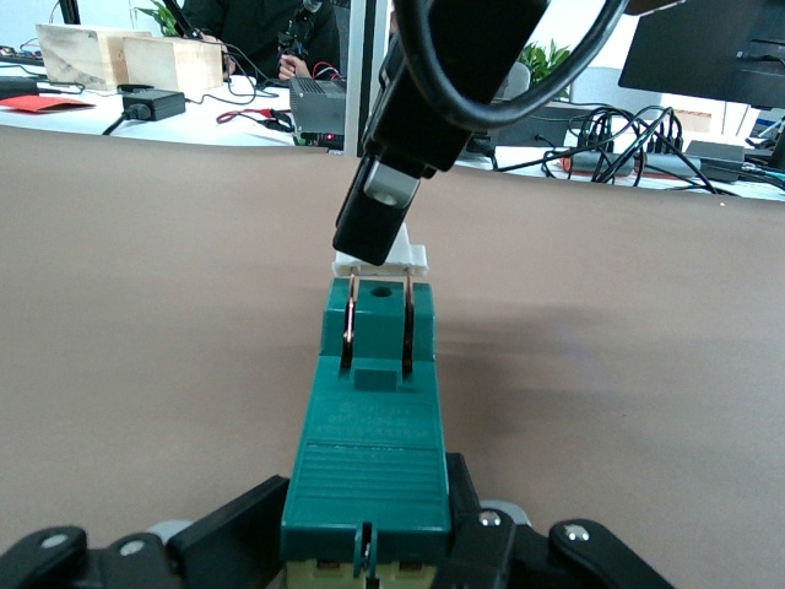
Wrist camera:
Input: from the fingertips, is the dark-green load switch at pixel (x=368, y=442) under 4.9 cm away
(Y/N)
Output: Y
